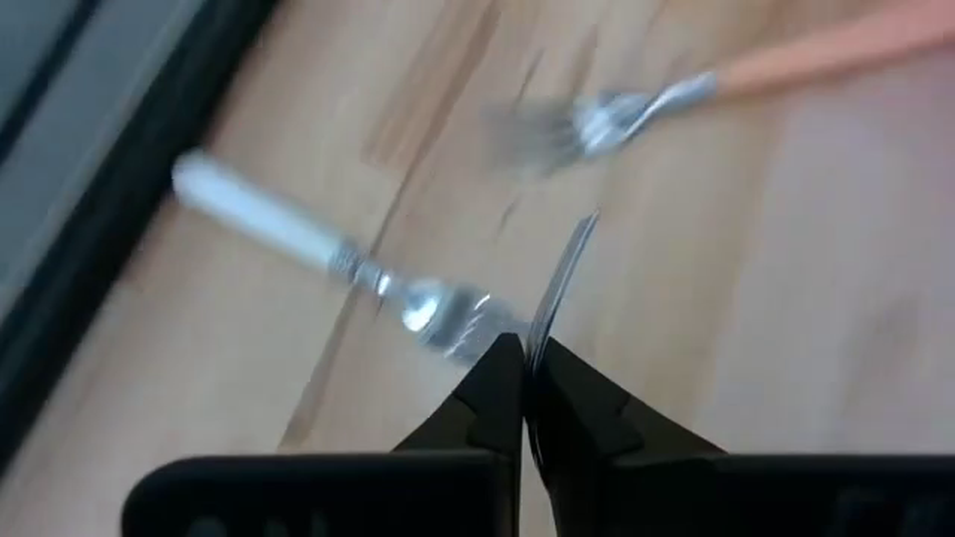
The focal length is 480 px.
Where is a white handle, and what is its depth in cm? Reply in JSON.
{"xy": [211, 187], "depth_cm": 19.6}
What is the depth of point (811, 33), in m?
0.188
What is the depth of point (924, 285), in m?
0.165
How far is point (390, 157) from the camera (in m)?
0.200
